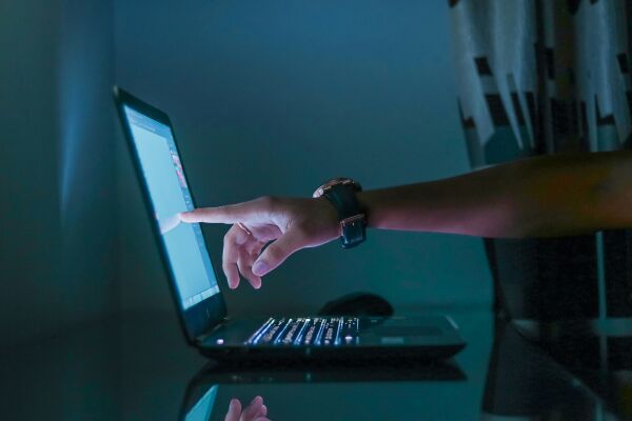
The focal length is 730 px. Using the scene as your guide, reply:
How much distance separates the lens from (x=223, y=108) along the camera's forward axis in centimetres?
145

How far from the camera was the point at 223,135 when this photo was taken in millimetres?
1446

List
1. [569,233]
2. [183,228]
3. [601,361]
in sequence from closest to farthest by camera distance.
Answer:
1. [601,361]
2. [183,228]
3. [569,233]

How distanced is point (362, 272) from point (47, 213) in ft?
2.03

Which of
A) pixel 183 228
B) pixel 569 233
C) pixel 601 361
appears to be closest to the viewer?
pixel 601 361

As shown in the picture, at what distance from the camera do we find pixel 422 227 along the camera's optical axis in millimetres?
1037

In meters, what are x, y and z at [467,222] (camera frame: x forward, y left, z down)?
(1.08, -0.23, 0.02)

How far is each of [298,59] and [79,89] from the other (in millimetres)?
439

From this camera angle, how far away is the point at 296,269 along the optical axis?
4.75 feet

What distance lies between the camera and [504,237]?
4.10 ft

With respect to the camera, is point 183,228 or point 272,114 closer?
point 183,228

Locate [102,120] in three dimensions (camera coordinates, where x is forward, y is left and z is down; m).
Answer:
(1.37, 0.40, -0.17)

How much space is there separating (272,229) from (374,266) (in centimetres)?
47

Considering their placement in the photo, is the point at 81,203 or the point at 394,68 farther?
the point at 394,68

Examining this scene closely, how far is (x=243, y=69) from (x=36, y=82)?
1.51 ft

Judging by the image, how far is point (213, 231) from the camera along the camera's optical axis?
143 cm

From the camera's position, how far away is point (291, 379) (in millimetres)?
800

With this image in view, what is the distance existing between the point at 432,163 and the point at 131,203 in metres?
0.61

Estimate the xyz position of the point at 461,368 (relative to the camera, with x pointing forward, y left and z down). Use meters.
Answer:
(0.86, -0.17, 0.19)

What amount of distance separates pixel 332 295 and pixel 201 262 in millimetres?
376

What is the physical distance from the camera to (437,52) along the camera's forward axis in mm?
1474

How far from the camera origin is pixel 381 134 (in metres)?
1.46

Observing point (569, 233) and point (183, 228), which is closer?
point (183, 228)
